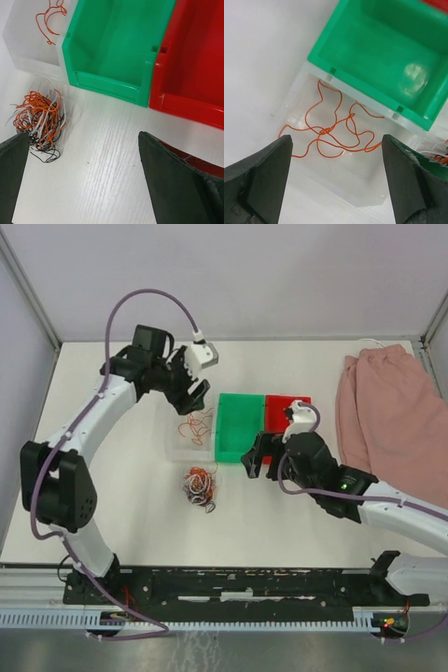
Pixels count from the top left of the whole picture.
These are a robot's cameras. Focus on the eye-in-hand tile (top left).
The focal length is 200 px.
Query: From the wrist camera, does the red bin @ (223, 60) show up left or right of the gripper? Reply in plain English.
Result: For the red bin @ (223, 60), it's right.
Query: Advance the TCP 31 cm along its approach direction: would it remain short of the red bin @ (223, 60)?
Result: No.
